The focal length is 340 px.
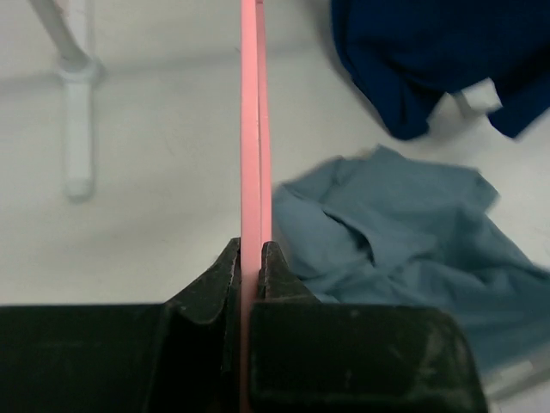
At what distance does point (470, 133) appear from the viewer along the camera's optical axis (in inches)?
21.05

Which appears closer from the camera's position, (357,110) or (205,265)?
(205,265)

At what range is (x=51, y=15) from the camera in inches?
14.66

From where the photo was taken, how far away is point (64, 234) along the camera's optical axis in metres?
0.410

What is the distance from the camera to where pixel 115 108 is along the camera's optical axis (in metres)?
0.462

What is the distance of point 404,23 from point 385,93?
0.091 m

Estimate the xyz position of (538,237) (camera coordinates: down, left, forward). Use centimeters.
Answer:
(4.1, -40.7, 50.2)

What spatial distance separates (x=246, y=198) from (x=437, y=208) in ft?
1.295

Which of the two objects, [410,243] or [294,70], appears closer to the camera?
[410,243]

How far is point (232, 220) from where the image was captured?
444mm

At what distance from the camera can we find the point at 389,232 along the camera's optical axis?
1.397ft

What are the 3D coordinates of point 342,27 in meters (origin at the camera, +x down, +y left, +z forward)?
(-0.266, -0.108, 0.488)

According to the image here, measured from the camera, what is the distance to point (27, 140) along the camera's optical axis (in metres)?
0.433

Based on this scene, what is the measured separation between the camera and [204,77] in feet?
1.619

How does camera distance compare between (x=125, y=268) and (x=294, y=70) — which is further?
(x=294, y=70)

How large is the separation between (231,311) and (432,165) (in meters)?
0.463

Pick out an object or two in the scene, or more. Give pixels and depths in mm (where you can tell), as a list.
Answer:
- dark navy shirt (430, 52): 441 mm
- thin pink hanger (251, 129)

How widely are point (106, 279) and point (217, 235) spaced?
144 mm
